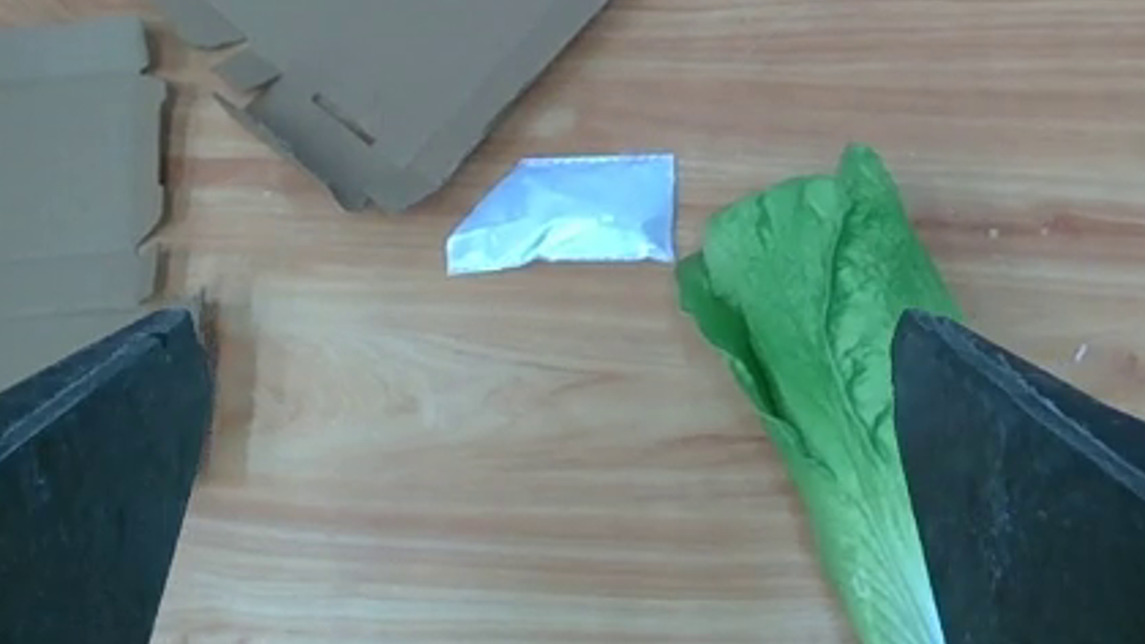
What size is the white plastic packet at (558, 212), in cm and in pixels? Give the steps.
Physical span ~ 8.8 cm
Edges: (463, 219), (675, 204)
Span in the image = sqrt((675 - 463)**2 + (219 - 204)**2) = 213 px
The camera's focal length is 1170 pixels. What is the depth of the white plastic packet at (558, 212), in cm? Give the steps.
Distance = focal length * physical span / span in the image = 1170 * 8.8 / 213 = 48.3 cm
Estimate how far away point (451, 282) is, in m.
0.48
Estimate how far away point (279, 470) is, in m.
0.47
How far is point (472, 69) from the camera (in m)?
0.50
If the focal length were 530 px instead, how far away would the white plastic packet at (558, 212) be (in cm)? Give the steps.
Distance = focal length * physical span / span in the image = 530 * 8.8 / 213 = 21.9 cm
